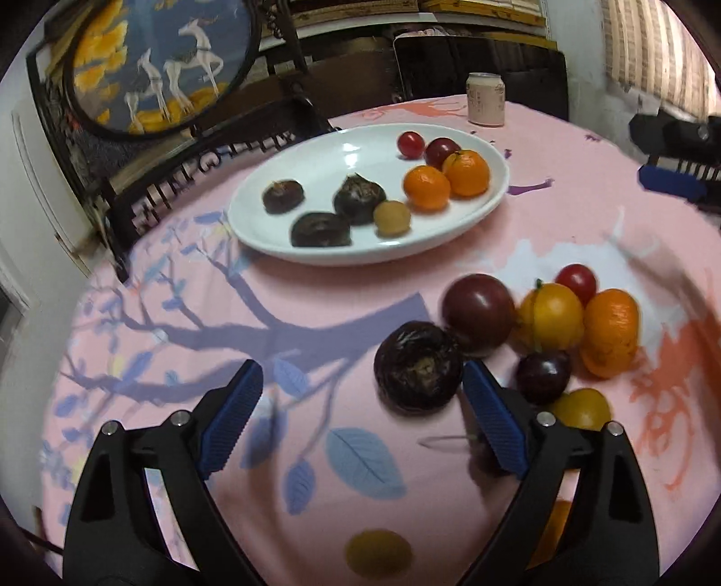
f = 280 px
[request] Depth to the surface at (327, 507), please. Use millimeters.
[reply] Somewhere near 93 millimeters.
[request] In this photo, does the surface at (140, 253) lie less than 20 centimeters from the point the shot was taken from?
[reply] no
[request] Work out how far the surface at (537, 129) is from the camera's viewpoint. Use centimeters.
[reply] Depth: 33.1 centimeters.
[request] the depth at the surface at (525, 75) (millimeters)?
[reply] 1145 millimeters.
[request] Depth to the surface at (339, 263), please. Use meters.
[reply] Estimated at 0.163 meters.
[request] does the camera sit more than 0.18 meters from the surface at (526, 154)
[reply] yes
